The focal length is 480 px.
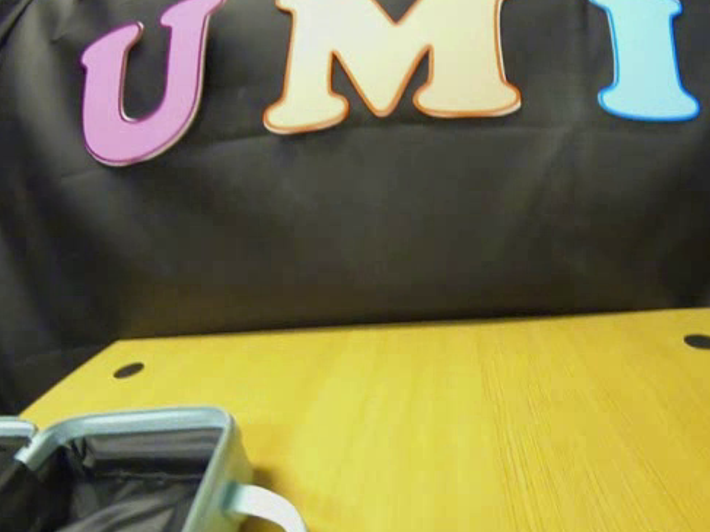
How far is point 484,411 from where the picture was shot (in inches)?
16.21

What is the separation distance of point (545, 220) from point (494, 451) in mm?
403

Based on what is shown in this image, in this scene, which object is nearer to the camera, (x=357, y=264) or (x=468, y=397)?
(x=468, y=397)

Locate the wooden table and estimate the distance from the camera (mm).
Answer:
[528,430], 365 mm

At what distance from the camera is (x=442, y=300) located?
0.683 metres

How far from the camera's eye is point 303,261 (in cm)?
70.2

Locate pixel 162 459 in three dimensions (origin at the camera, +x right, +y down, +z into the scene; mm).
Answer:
(-186, 173, 359)

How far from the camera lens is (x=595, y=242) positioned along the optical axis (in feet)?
2.008

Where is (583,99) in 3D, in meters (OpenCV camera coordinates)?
(0.290, -0.280, 0.564)

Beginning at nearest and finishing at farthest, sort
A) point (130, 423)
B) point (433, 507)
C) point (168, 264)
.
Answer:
point (433, 507), point (130, 423), point (168, 264)

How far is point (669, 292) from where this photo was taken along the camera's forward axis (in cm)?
60.3

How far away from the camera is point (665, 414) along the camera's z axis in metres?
0.339

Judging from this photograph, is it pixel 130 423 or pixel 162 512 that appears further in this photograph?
pixel 130 423

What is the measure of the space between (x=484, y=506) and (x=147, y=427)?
296mm

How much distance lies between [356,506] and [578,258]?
508 millimetres

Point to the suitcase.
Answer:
[76,518]

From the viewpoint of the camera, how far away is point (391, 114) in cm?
61.6

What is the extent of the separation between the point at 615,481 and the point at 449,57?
23.83 inches

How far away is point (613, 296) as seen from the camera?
2.055 ft
